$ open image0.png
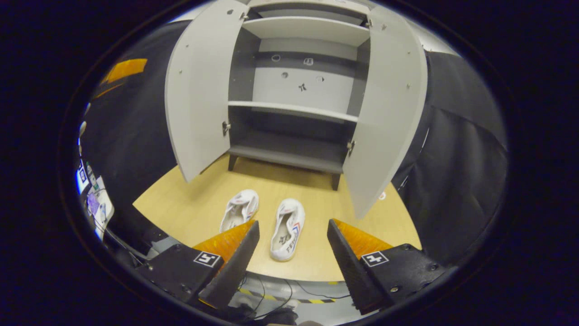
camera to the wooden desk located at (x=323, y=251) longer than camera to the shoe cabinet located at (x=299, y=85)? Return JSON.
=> {"result": false}
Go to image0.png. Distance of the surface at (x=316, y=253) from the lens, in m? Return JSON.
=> {"result_m": 0.334}
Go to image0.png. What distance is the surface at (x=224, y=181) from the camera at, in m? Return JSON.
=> {"result_m": 0.570}
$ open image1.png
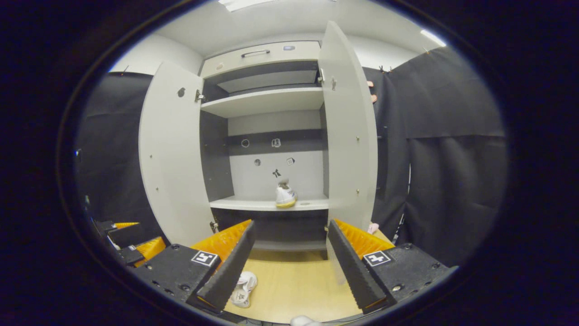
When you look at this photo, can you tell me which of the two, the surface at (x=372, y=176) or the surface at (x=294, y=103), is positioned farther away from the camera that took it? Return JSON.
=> {"result": "surface at (x=294, y=103)"}
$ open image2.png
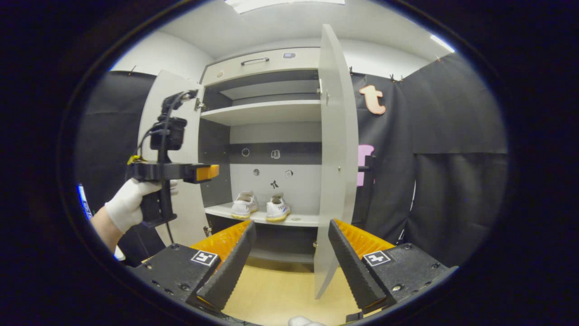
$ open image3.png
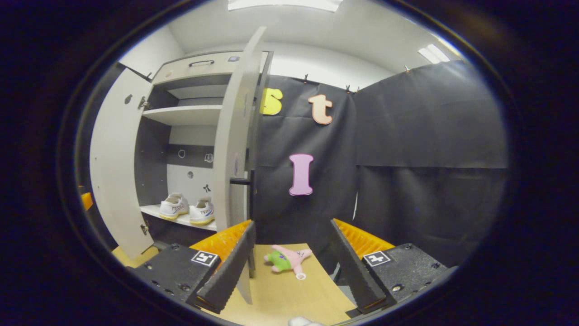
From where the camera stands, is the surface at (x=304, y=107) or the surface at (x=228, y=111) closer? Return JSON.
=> {"result": "surface at (x=228, y=111)"}
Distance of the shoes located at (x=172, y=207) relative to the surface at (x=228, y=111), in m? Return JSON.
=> {"result_m": 0.481}
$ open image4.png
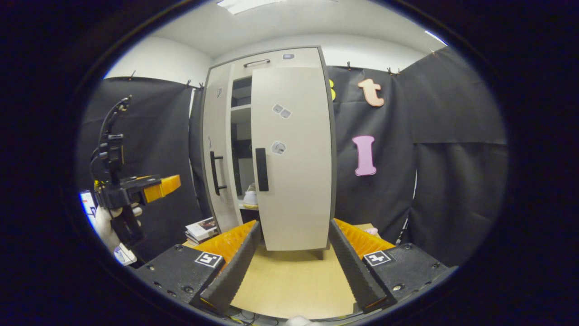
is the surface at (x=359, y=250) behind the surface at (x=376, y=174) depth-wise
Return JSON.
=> {"result": false}
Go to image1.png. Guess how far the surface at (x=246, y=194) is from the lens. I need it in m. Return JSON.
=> {"result_m": 0.776}
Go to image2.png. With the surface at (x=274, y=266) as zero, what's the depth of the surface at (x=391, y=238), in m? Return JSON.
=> {"result_m": 0.305}
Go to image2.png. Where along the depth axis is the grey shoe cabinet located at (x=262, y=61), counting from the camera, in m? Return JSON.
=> {"result_m": 0.410}
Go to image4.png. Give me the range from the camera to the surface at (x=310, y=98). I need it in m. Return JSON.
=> {"result_m": 0.418}
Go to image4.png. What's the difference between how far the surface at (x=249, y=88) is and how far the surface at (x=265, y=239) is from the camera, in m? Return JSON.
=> {"result_m": 0.118}
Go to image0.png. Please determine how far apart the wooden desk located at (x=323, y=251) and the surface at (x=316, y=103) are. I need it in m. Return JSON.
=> {"result_m": 0.704}
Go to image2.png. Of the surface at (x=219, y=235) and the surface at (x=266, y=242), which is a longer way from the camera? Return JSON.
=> {"result": "surface at (x=266, y=242)"}
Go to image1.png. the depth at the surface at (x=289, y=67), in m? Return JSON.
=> {"result_m": 0.474}
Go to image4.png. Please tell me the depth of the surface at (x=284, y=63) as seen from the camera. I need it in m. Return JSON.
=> {"result_m": 0.437}
